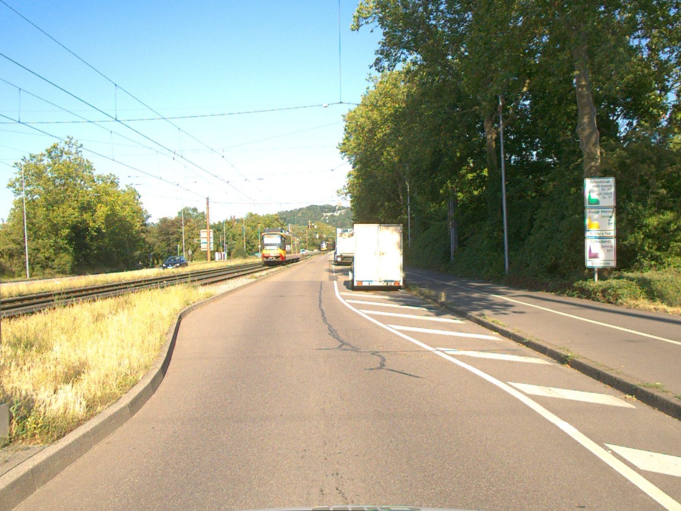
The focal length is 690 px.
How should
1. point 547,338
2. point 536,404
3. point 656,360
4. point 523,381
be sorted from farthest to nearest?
point 547,338
point 656,360
point 523,381
point 536,404

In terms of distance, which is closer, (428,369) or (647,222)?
(428,369)

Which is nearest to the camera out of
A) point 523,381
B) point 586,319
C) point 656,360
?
point 523,381

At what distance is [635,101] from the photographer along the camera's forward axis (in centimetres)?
2464

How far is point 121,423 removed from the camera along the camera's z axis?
5983mm

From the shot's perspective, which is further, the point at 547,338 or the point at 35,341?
the point at 547,338

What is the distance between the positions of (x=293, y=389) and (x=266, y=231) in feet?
216

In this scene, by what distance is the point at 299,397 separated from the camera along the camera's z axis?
285 inches

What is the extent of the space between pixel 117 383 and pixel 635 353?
656 cm

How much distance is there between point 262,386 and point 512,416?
2.91 metres

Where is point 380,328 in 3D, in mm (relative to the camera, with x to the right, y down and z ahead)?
(798, 1408, 13887)

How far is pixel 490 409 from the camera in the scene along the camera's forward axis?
658cm

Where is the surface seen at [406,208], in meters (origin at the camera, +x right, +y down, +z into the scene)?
(6.46, -4.35, 67.18)

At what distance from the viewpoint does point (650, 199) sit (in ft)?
63.4

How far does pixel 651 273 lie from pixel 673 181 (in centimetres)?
332

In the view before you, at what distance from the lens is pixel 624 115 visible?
2539 cm

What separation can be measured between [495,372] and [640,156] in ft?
41.2

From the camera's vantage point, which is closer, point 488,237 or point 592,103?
point 592,103

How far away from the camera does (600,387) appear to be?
7.81 meters

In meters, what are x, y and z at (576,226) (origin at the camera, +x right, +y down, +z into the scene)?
(6.91, -0.81, 20.22)

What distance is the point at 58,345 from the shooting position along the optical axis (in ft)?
27.5

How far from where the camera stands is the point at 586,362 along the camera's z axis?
8.98 metres

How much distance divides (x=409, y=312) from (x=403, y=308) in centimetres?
150
